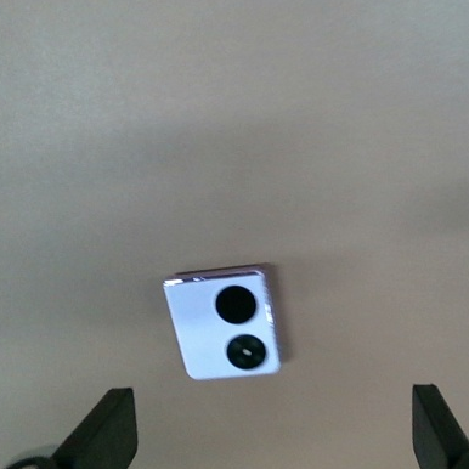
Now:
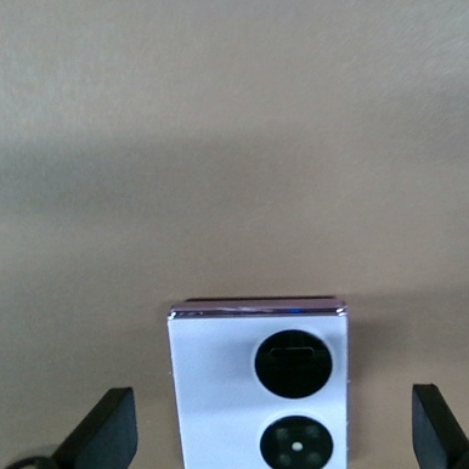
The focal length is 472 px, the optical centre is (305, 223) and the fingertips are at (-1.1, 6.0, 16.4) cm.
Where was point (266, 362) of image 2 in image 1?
[221, 305]
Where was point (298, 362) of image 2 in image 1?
[238, 303]
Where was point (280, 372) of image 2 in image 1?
[229, 310]
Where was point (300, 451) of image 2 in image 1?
[249, 355]
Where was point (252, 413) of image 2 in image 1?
[218, 336]
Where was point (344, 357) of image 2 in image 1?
[263, 298]
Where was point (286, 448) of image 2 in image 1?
[240, 354]
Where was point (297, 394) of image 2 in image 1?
[241, 321]
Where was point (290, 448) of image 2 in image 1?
[243, 354]
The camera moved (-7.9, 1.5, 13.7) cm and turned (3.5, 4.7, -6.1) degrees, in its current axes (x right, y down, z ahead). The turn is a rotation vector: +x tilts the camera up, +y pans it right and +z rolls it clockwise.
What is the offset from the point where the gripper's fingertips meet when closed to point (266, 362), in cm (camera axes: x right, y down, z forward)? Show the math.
Match in image 1: (221, 305)
Lens distortion: small
Corrected for the turn = (221, 305) rotated by (-3.5, -4.7, 6.1) degrees = (169, 325)
Shift in x = 169 - 266 = -97 px
Pixels from centre = 169 - 305 = -136 px
Depth = (focal length * move right - pixels from centre * move ahead) / shift = (472 * (-7.9) - (-136) * 13.7) / (-97) = (-3728.8 - (-1863.2)) / (-97) = -1865.6 / (-97) = 19.2 cm
Right of the camera = (x - centre x) * depth / focal length = (266 - 305) * 19.2 / 472 = -1.6 cm
Down from the camera = (y - centre y) * depth / focal length = (362 - 223) * 19.2 / 472 = 5.7 cm
From the fingertips = (right, down, depth) - fingertips = (-1.6, 5.7, 19.2) - (-1.1, 6.0, 16.4) = (-0.5, -0.3, 2.8) cm
Is that point where the fingertips would close? no
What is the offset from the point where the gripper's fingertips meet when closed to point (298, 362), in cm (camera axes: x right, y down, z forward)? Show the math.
Match in image 1: (238, 303)
Lens distortion: small
Corrected for the turn = (238, 303) rotated by (-3.5, -4.7, 6.1) degrees = (187, 325)
Shift in x = 187 - 298 = -111 px
Pixels from centre = 187 - 305 = -118 px
Depth = (focal length * move right - pixels from centre * move ahead) / shift = (472 * (-7.9) - (-118) * 13.7) / (-111) = (-3728.8 - (-1616.6)) / (-111) = -2112.2 / (-111) = 19.0 cm
Right of the camera = (x - centre x) * depth / focal length = (298 - 305) * 19.0 / 472 = -0.3 cm
Down from the camera = (y - centre y) * depth / focal length = (362 - 223) * 19.0 / 472 = 5.6 cm
From the fingertips = (right, down, depth) - fingertips = (-0.3, 5.6, 19.0) - (-1.1, 6.0, 16.4) = (0.8, -0.4, 2.6) cm
Is that point where the fingertips would close? no
